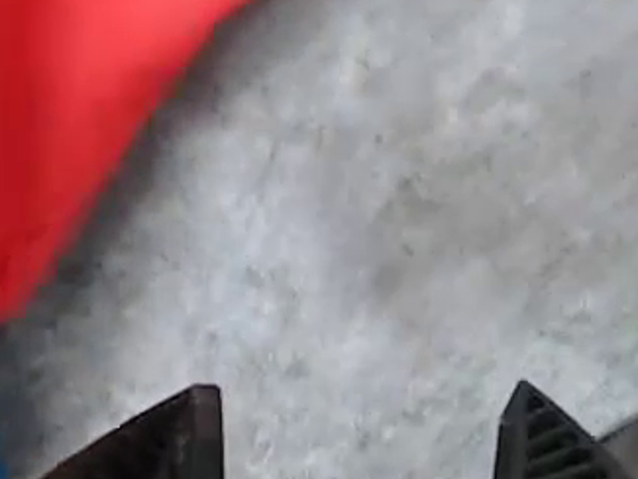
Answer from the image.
What's the distance from my viewpoint to the spot at (x=393, y=281), in centimetres?
The distance from the camera to the spot at (x=393, y=281) comes out to 15.8 cm.
Is the spot at (x=619, y=269) nearer the camera than the spot at (x=173, y=444), or is it the reverse?
From the camera's viewpoint, the closer of the spot at (x=619, y=269) and the spot at (x=173, y=444) is the spot at (x=173, y=444).
is the spot at (x=161, y=142) further away than 8 cm from cam
yep
What is the distance between the spot at (x=393, y=281) and the spot at (x=161, y=142), measured point to point, in centimetres?
The 3D distance between the spot at (x=393, y=281) and the spot at (x=161, y=142) comes to 4.7 cm.
At what distance from the camera does the spot at (x=271, y=161) appear, in centimetres?
In camera coordinates, the spot at (x=271, y=161) has a depth of 14.7 cm.
How far away does the spot at (x=169, y=356) sit from the point where this was shot, in centimetres?
Measured from the camera, the spot at (x=169, y=356) is 16.2 cm away.
